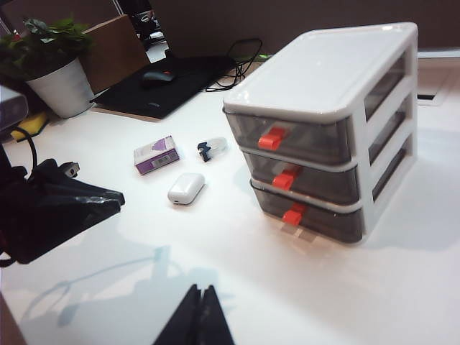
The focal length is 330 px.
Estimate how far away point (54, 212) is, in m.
0.258
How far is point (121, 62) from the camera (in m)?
1.096
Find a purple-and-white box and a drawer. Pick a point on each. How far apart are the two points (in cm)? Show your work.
Purple-and-white box: at (159, 154), depth ≈ 55.9 cm
Drawer: at (334, 187), depth ≈ 29.4 cm
Gap in the image plane ≈ 22.3 cm
Depth gap = 55.9 - 29.4 = 26.5 cm
Straight-line distance = sqrt(gap in the image plane^2 + depth gap^2) = sqrt(22.3^2 + 26.5^2) = 34.6 cm
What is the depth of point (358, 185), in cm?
28.8
